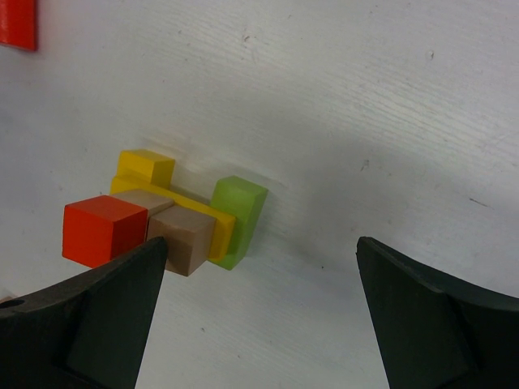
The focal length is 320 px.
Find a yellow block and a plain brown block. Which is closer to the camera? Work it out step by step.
Yellow block: pixel (150, 166), depth ≈ 18.8 cm
Plain brown block: pixel (186, 228), depth ≈ 14.9 cm
Compare the depths: 14.9 < 18.8
Closer to the camera: plain brown block
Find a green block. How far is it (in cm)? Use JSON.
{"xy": [238, 198], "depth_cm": 17.7}
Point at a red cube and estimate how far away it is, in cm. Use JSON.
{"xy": [103, 226], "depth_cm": 13.1}
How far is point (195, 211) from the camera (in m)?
0.173
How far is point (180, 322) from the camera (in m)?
0.232
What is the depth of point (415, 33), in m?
0.161
